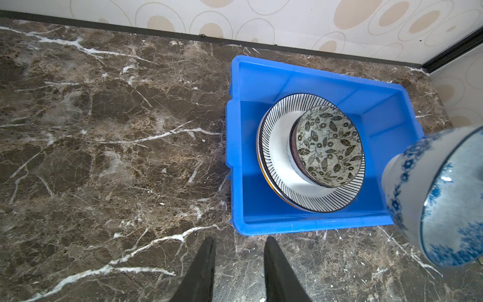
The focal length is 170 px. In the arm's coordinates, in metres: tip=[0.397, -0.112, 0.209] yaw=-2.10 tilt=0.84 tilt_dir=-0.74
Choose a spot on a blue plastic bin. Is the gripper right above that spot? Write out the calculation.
Blue plastic bin: at (374, 103)
Spot straight below the gripper: (209, 227)
Error right in the picture ≈ 0.351 m
Error up in the picture ≈ 0.239 m
Picture right, in the arm's axes = (cos(yaw), sin(yaw)) = (cos(-2.10), sin(-2.10)) = (-0.505, -0.863)
Picture up, in the arm's axes = (-sin(yaw), cos(yaw)) = (0.863, -0.505)
Move = error right × picture right + error up × picture up = 0.351 × (-0.505, -0.863) + 0.239 × (0.863, -0.505) = (0.029, -0.424) m
Goal = tip + move = (0.397, -0.112) + (0.029, -0.424) = (0.426, -0.536) m
Distance to move = √(0.029² + (-0.424)²) = 0.425 m
Lined up (within 0.02 m)? 0.425 ≥ 0.02, so no
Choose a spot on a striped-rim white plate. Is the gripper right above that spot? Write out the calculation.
Striped-rim white plate: at (311, 197)
Spot straight below the gripper: (209, 227)
Error right in the picture ≈ 0.164 m
Error up in the picture ≈ 0.043 m
Picture right, in the arm's axes = (cos(yaw), sin(yaw)) = (cos(-2.10), sin(-2.10)) = (-0.505, -0.863)
Picture up, in the arm's axes = (-sin(yaw), cos(yaw)) = (0.863, -0.505)
Move = error right × picture right + error up × picture up = 0.164 × (-0.505, -0.863) + 0.043 × (0.863, -0.505) = (-0.046, -0.163) m
Goal = tip + move = (0.397, -0.112) + (-0.046, -0.163) = (0.351, -0.275) m
Distance to move = √((-0.046)² + (-0.163)²) = 0.169 m
Lined up (within 0.02 m)? 0.169 ≥ 0.02, so no
